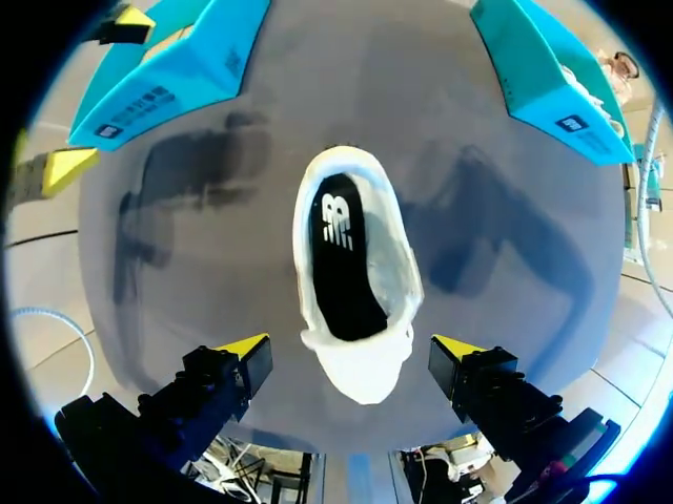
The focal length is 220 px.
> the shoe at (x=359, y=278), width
around 92 mm
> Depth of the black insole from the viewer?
around 232 mm
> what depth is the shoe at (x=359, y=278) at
around 227 mm
